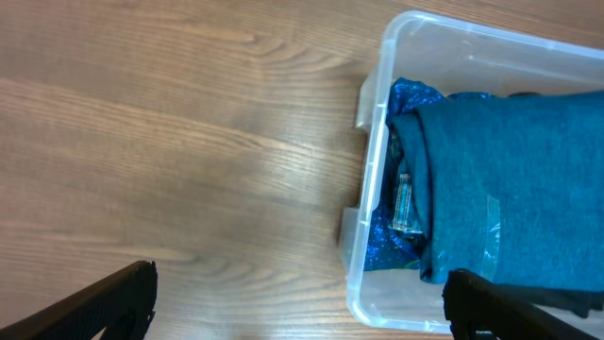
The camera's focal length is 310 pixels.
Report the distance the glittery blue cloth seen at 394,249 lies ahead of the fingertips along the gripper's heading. About 19.3 cm.
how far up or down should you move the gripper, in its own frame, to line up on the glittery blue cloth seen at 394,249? It's 15.4 cm down in the gripper's frame.
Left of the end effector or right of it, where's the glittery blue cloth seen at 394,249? Right, as far as I can tell.
